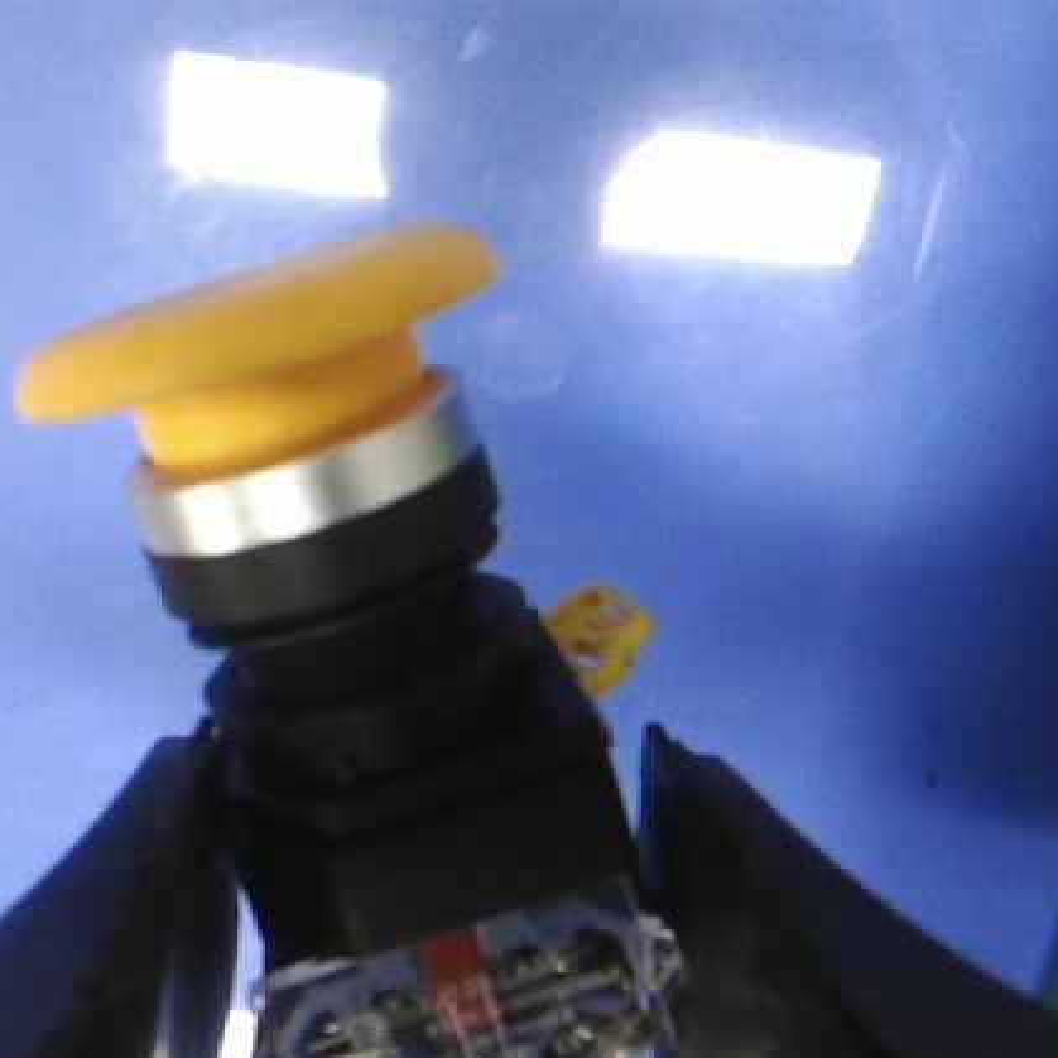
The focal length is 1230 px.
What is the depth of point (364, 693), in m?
0.104
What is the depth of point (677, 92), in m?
0.158
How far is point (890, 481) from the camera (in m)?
0.169
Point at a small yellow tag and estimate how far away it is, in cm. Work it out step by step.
Position in the image: (602, 635)
Edge pixels: (580, 590), (628, 670)
Size in the image = √((628 - 580)² + (670 - 590)²) = 93 px
Physical size ≈ 1.1 cm
Distance from the camera = focal length · physical size / size in the image = 1230 · 1.1 / 93 = 14.5 cm
